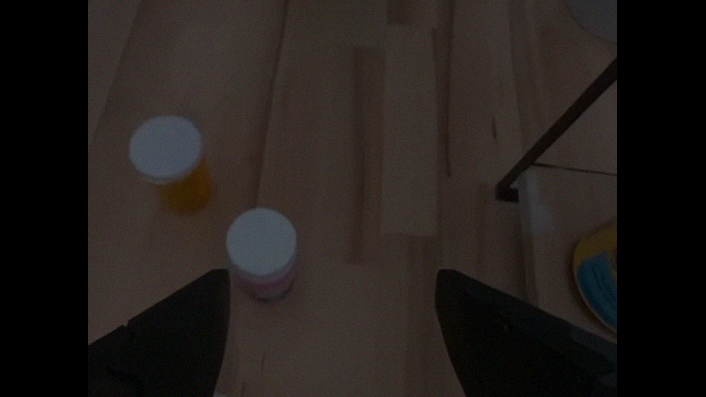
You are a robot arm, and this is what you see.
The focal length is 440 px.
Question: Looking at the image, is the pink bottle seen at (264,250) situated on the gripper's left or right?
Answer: left

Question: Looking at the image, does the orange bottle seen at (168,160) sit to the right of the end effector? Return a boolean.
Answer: False

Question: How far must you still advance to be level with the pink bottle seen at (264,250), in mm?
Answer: 116

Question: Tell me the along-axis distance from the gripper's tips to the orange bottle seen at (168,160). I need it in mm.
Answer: 167

